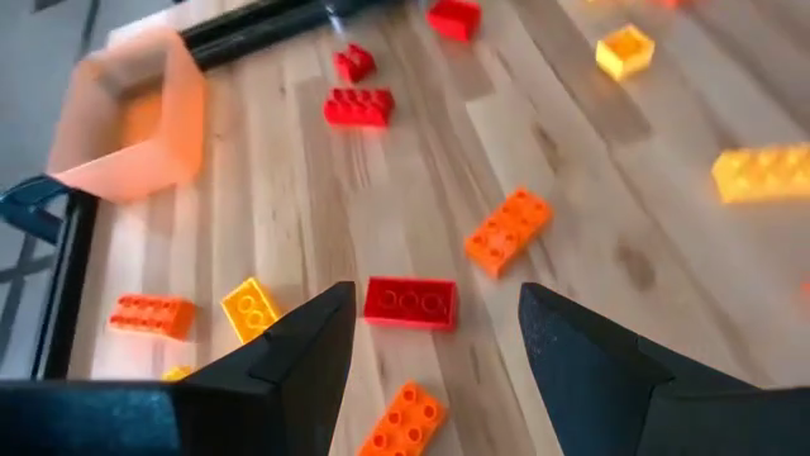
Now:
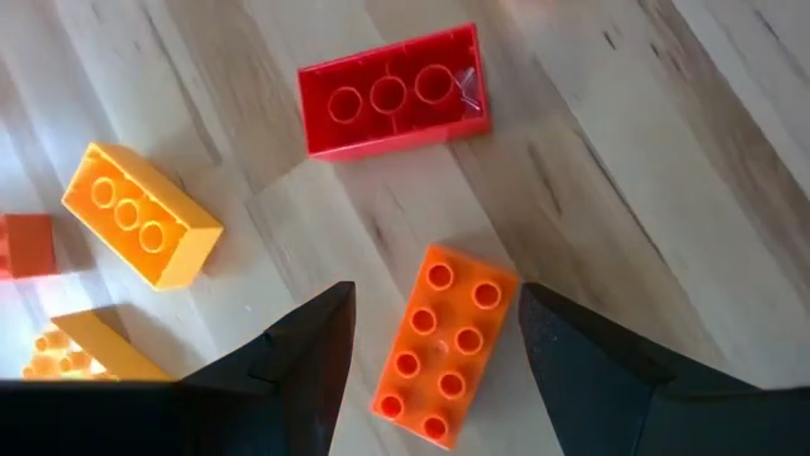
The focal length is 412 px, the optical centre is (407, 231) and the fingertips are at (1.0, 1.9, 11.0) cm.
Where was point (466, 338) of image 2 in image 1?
[413, 433]
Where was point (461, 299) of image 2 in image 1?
[415, 411]
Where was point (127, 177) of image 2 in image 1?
[262, 299]
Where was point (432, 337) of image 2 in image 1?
[396, 428]
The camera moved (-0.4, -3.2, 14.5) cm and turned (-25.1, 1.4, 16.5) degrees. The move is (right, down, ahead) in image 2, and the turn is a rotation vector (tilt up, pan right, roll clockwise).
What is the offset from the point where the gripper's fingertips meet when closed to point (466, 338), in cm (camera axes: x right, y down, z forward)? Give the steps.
In image 1: (413, 433)
Lens distortion: small
With the camera's turn undone = (413, 433) rotated by (25.1, -1.4, -16.5) degrees = (430, 233)
Shift in y = 233 − 338 = -105 px
Pixels from centre = 233 − 231 = 2 px
Depth = (focal length × move down − pixels from centre × move ahead) ÷ shift = (412 × (-3.2) − 2 × 14.5) ÷ (-105) = (-1318.4 − 29) ÷ (-105) = -1347.4 ÷ (-105) = 12.8 cm
Right of the camera = (x − centre x) × depth ÷ focal length = (466 − 407) × 12.8 ÷ 412 = 1.8 cm
Down from the camera = (y − centre y) × depth ÷ focal length = (338 − 231) × 12.8 ÷ 412 = 3.3 cm
From the fingertips = (right, down, depth) − fingertips = (1.8, 3.3, 12.8) − (1.0, 1.9, 11.0) = (0.8, 1.4, 1.8) cm
If I closed now, would that point be between the fingertips? no
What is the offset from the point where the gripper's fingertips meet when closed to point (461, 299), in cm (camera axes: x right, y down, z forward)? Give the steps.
In image 1: (415, 411)
Lens distortion: small
With the camera's turn undone = (415, 411) rotated by (25.1, -1.4, -16.5) degrees = (426, 215)
Shift in y = 215 − 299 = -84 px
Pixels from centre = 215 − 231 = -16 px
Depth = (focal length × move down − pixels from centre × move ahead) ÷ shift = (412 × (-3.2) − (-16) × 14.5) ÷ (-84) = (-1318.4 − (-232)) ÷ (-84) = -1086.4 ÷ (-84) = 12.9 cm
Right of the camera = (x − centre x) × depth ÷ focal length = (461 − 407) × 12.9 ÷ 412 = 1.7 cm
Down from the camera = (y − centre y) × depth ÷ focal length = (299 − 231) × 12.9 ÷ 412 = 2.1 cm
From the fingertips = (right, down, depth) − fingertips = (1.7, 2.1, 12.9) − (1.0, 1.9, 11.0) = (0.7, 0.2, 1.9) cm
If I closed now, would that point be between the fingertips? no
